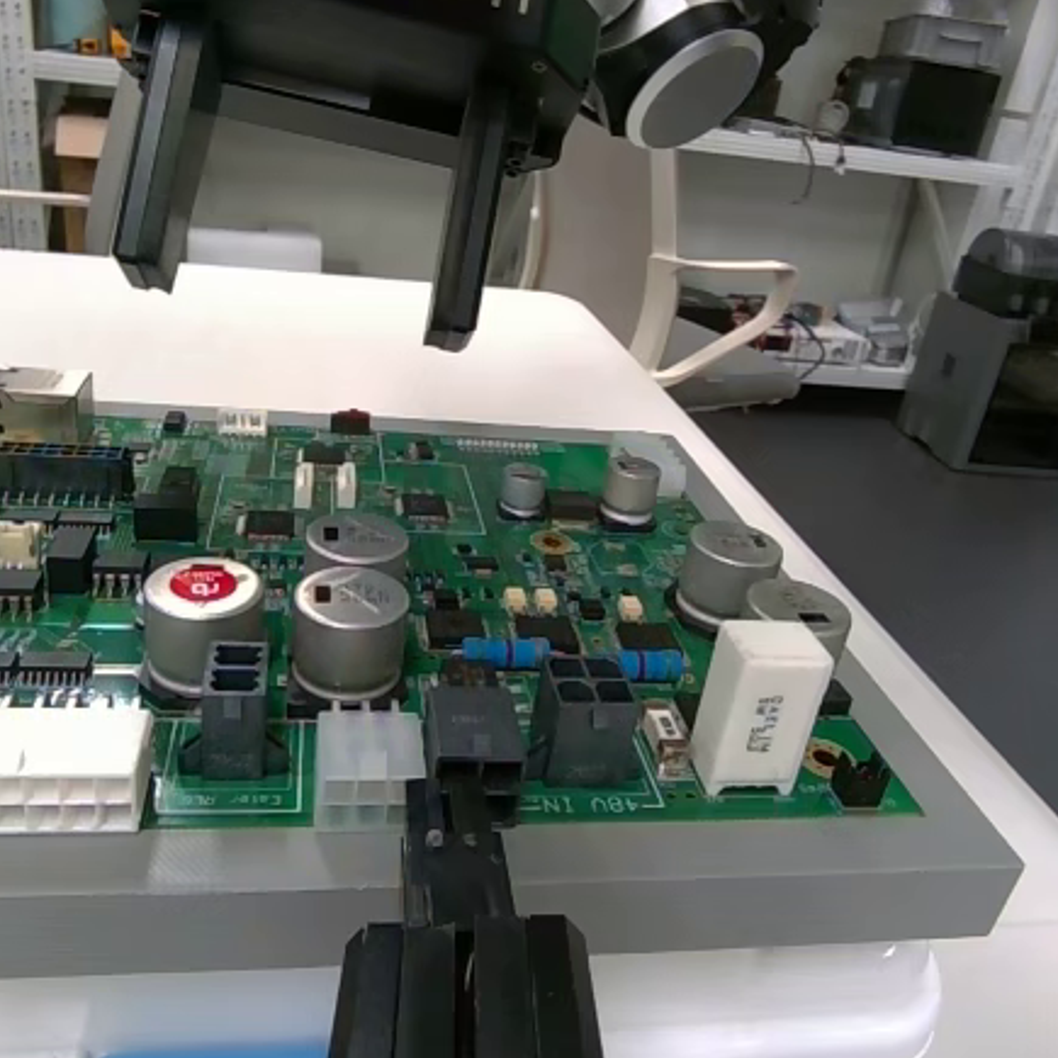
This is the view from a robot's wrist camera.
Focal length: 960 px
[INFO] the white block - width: 1.6 centimeters.
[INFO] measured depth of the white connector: 12.5 centimeters.
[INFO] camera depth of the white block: 13.5 centimeters.
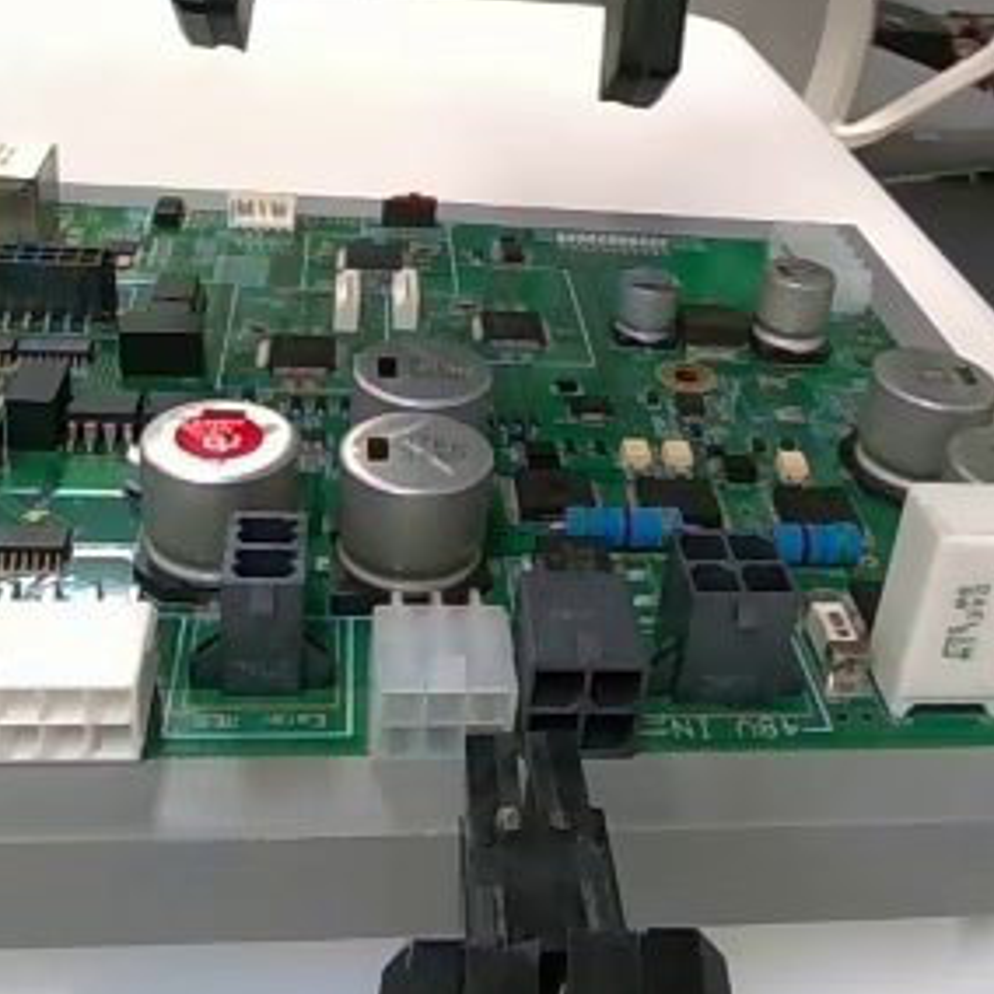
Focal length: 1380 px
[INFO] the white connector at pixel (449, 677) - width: 1.5 centimeters.
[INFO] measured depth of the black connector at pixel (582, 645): 13.9 centimeters.
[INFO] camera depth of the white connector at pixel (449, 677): 13.7 centimeters.
